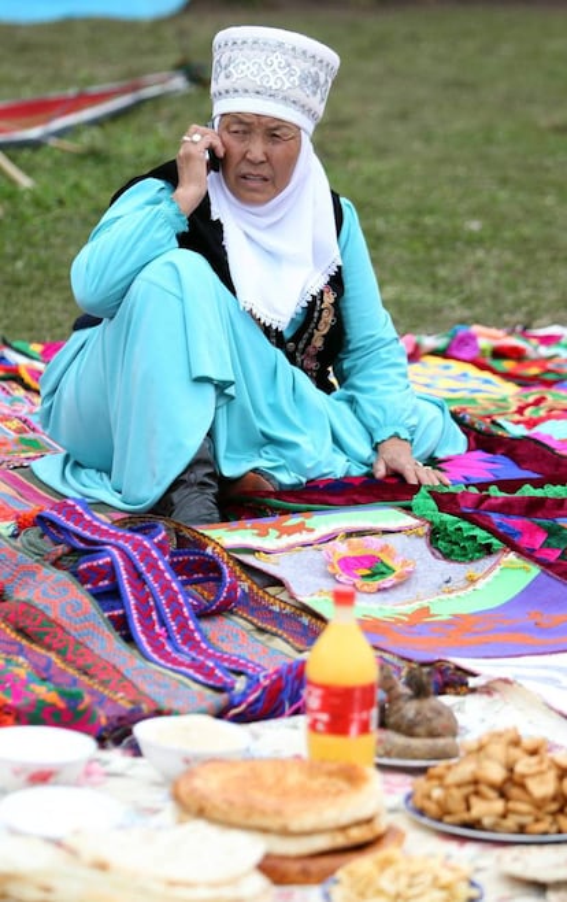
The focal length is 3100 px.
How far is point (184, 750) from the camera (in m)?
5.534
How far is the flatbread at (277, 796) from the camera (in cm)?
500.4
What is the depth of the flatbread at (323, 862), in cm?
497.5
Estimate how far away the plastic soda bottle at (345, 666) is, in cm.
520.4
